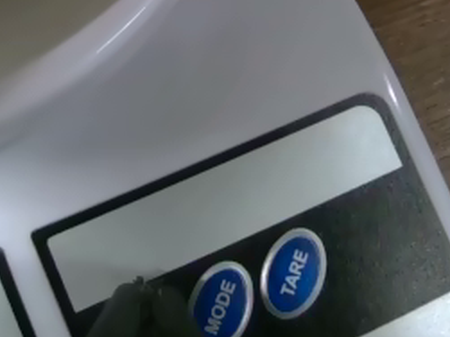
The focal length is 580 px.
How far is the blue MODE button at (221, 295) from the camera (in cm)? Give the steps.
Real span ≈ 1.2 cm
Edge pixels: (208, 269), (241, 334)
Apparent span = sqrt((241 - 208)^2 + (334 - 269)^2) = 73 px
Distance from the camera = focal length * real span / apparent span = 580 * 1.2 / 73 = 9.5 cm
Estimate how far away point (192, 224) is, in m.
0.100
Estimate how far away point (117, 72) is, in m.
0.107
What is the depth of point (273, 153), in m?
0.103
